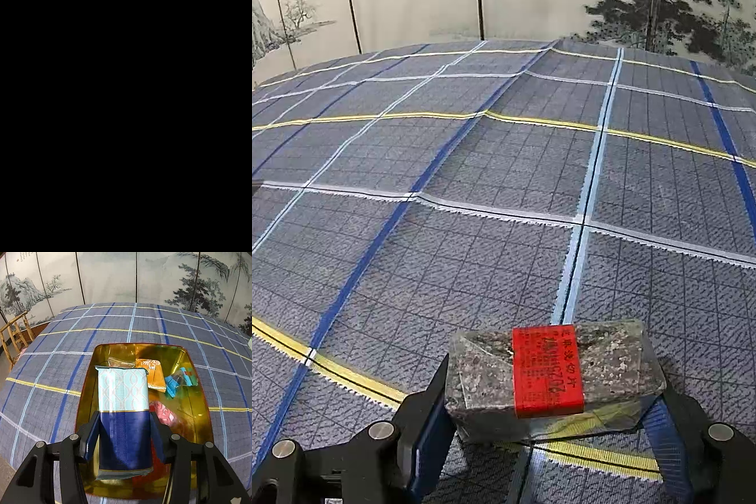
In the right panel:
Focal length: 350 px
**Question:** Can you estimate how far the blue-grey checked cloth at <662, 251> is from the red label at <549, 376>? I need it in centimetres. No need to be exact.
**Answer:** 10 cm

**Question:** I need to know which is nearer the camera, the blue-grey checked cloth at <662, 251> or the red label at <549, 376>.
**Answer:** the red label

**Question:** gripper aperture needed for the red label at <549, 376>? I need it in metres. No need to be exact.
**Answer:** 0.02 m

